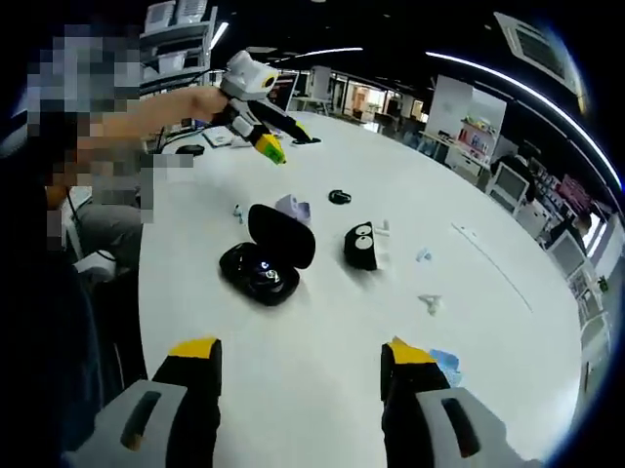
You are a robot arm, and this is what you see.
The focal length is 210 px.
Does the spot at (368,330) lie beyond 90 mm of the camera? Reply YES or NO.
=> YES
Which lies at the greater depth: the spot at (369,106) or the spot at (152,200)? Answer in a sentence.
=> Of the spot at (369,106) and the spot at (152,200), the more distant from the viewpoint is the spot at (369,106).
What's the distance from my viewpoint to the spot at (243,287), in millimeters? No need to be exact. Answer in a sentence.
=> The image puts the spot at (243,287) at a depth of 202 mm.
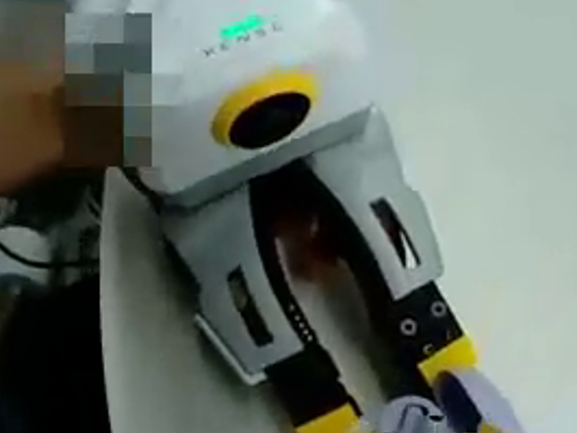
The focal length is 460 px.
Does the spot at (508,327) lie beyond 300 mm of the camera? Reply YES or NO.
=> NO
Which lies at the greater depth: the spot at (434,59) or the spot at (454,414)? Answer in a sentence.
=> Of the spot at (434,59) and the spot at (454,414), the more distant from the viewpoint is the spot at (434,59).
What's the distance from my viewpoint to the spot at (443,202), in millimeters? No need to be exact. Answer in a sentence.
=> The image puts the spot at (443,202) at a depth of 217 mm.
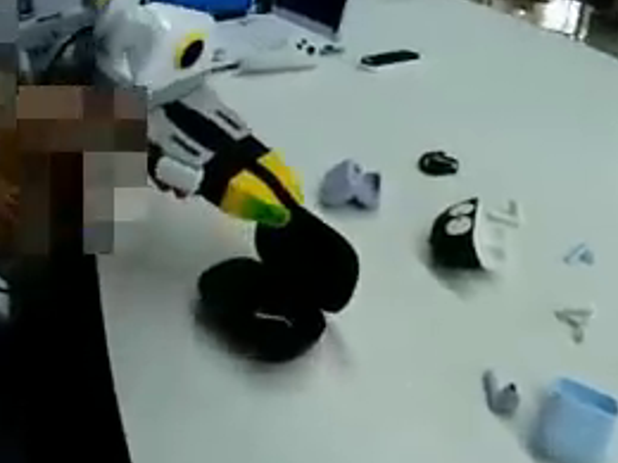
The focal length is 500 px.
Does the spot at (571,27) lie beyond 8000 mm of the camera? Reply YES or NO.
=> NO
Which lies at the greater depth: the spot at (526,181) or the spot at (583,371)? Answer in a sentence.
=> Of the spot at (526,181) and the spot at (583,371), the more distant from the viewpoint is the spot at (526,181).
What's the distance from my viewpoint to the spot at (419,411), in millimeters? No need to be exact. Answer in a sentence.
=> The image puts the spot at (419,411) at a depth of 279 mm.
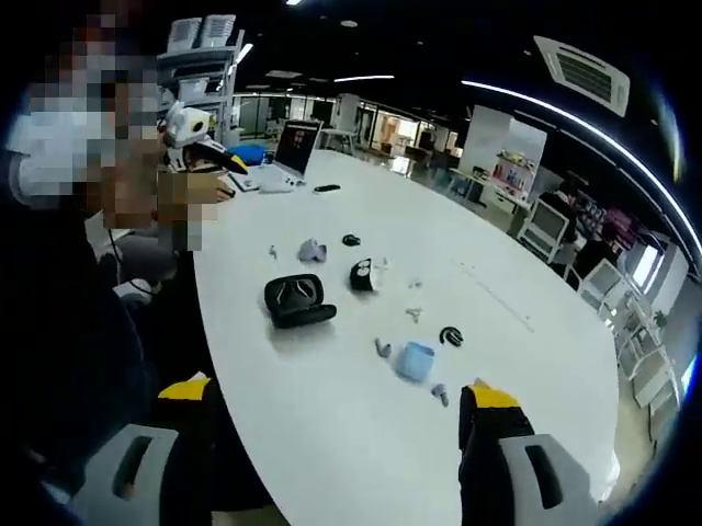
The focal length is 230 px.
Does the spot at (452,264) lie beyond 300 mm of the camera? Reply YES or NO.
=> YES
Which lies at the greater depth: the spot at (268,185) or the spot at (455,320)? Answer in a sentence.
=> Of the spot at (268,185) and the spot at (455,320), the more distant from the viewpoint is the spot at (268,185).
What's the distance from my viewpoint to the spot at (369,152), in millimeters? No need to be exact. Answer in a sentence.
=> The image puts the spot at (369,152) at a depth of 5831 mm.
